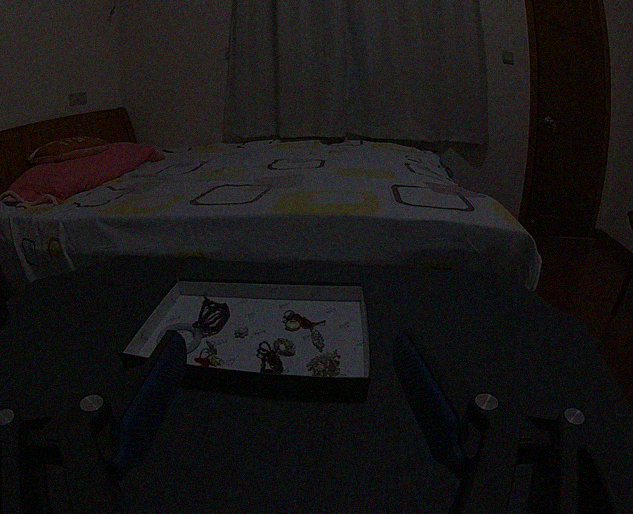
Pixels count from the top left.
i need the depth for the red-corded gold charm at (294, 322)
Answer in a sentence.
The estimated depth of the red-corded gold charm at (294, 322) from the camera is 49.4 cm.

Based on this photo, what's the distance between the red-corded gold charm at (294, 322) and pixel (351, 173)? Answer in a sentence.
Pixel (351, 173) lies at a distance from the red-corded gold charm at (294, 322) of about 77.4 cm.

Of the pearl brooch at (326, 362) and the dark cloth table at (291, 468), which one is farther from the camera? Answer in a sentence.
Of the dark cloth table at (291, 468) and the pearl brooch at (326, 362), the one sitting further away is the pearl brooch.

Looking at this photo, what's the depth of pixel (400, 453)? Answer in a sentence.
Looking through the camera, pixel (400, 453) is about 29.2 cm away.

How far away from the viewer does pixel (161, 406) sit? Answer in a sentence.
The depth of pixel (161, 406) is 8.4 cm.

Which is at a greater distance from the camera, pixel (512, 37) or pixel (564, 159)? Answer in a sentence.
Between pixel (512, 37) and pixel (564, 159), the more distant from the lens is pixel (564, 159).

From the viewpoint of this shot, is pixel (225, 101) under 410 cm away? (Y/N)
Y

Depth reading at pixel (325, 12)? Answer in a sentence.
The camera sees pixel (325, 12) at a depth of 158.1 cm.

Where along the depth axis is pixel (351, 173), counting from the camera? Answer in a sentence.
By my estimate, pixel (351, 173) is 114.2 cm from the camera.

